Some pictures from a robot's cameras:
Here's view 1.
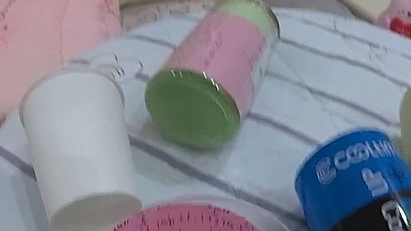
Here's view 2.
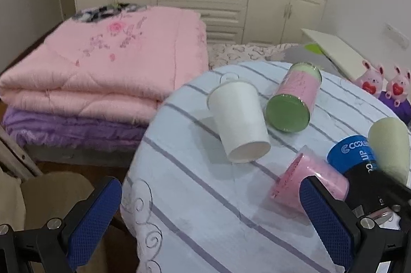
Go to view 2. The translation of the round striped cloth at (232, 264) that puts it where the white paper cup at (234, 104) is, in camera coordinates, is 8 mm to the right, 152 mm up and 87 mm forward.
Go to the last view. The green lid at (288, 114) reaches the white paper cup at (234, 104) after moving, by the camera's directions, 81 mm to the left, 11 mm up and 34 mm back.
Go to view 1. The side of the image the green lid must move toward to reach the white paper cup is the left.
